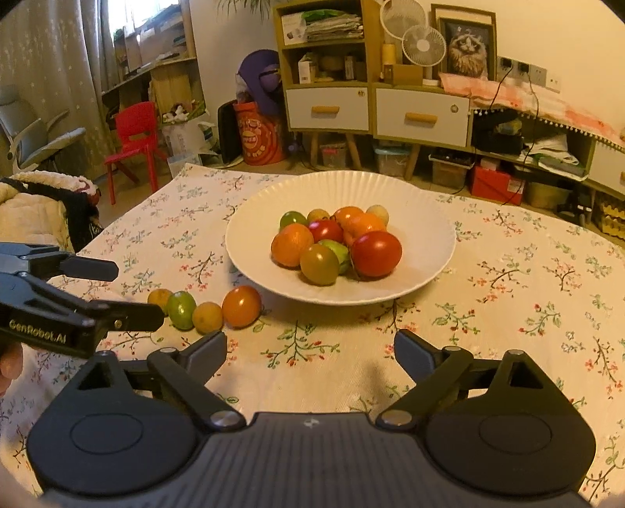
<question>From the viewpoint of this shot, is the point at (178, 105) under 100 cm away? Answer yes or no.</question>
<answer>no</answer>
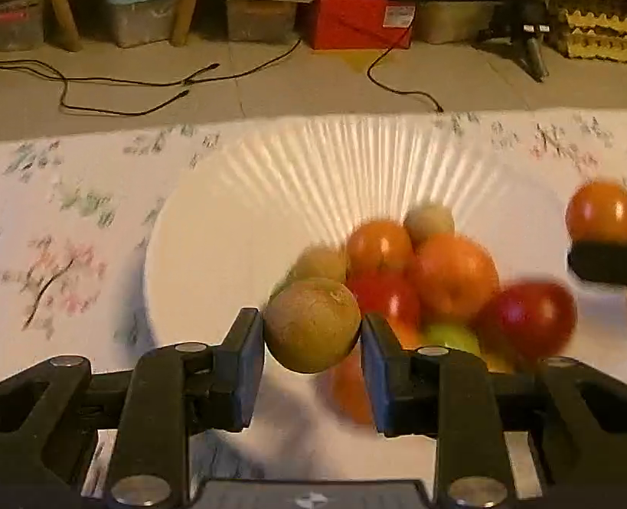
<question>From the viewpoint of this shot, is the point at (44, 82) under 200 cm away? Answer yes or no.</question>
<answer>yes</answer>
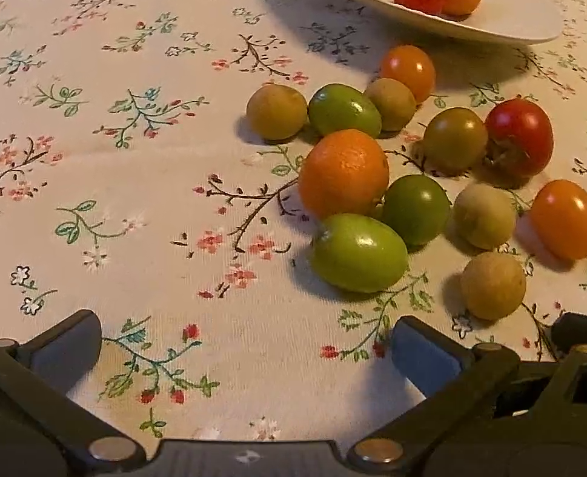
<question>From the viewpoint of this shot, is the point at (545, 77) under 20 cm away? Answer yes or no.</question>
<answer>no</answer>
